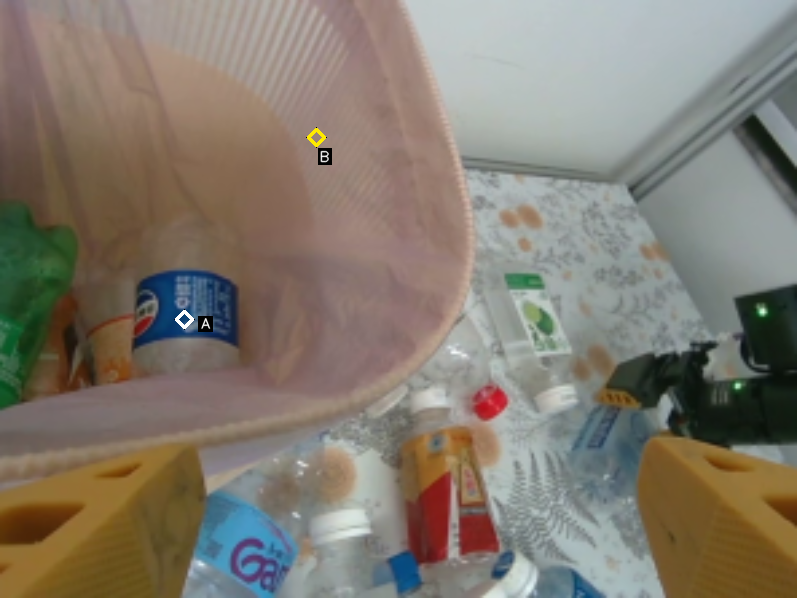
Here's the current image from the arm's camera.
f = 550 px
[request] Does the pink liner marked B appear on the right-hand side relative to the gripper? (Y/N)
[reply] N
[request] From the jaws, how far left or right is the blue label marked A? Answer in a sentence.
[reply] The horizontal offset in the image from the tool tip to the blue label marked A is 12.5 centimetres left.
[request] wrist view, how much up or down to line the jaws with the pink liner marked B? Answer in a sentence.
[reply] The gripper-frame vertical offset from the gripper line to the pink liner marked B comes out to 1.3 centimetres up.
